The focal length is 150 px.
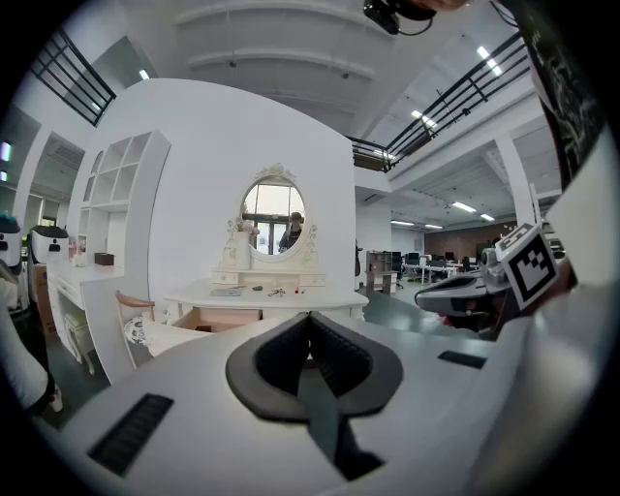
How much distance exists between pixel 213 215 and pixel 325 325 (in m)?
1.110

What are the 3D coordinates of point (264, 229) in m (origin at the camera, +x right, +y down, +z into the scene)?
(-0.307, -0.110, 1.005)

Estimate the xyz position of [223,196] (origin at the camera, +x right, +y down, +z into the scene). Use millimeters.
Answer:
(-611, -349, 936)

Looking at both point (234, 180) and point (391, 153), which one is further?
point (391, 153)

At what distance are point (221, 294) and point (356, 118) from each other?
5.153 metres

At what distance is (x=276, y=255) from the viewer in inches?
38.50

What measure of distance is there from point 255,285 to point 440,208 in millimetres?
5939

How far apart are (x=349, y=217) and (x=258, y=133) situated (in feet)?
3.358

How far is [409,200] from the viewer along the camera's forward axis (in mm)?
3582

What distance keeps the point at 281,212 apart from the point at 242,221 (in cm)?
29.1

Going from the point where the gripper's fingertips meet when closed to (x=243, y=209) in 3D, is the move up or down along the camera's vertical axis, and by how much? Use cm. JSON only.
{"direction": "up", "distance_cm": 30.3}

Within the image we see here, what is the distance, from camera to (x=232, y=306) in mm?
541

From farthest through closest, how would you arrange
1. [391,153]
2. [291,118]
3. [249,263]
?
1. [391,153]
2. [291,118]
3. [249,263]

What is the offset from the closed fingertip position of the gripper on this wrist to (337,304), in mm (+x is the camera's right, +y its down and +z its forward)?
(123, 217, 512)

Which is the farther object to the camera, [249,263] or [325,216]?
[325,216]

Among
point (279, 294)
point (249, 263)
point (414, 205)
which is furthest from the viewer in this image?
point (414, 205)

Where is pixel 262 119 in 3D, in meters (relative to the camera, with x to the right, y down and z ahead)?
(-0.401, -1.084, 1.004)

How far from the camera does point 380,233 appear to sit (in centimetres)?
452.7

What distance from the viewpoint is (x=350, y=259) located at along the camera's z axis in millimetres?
1109

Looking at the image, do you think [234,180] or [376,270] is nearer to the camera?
[234,180]

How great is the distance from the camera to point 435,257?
519.6cm

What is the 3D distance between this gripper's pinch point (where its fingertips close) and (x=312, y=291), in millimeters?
709

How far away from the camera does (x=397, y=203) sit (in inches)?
162.82

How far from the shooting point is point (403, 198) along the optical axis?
11.530ft

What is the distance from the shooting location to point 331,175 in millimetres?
1103

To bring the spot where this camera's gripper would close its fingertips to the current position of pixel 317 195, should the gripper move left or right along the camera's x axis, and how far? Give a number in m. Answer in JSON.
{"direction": "right", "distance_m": 0.058}

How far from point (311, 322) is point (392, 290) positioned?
16.531 feet
